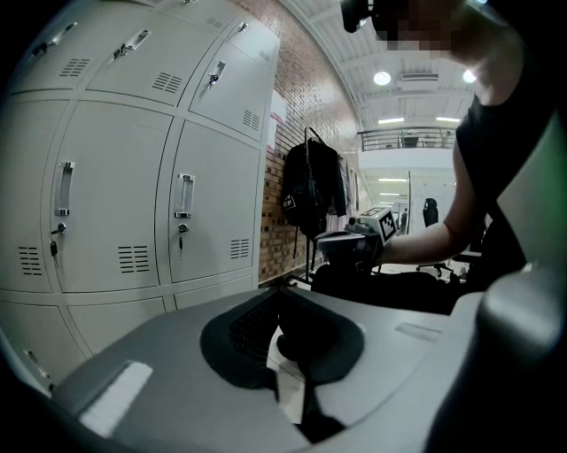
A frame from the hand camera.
Can you tell how far the spot at 302,258 is from the camera (feet)? Roughly is fine. approx. 5 ft
From this vantage point, how far off is the spot at 303,272 (feet)? Roughly is fine. approx. 5 ft
Does the camera see the spot at 339,208 at a greater distance than the spot at 284,220? (Y/N) N
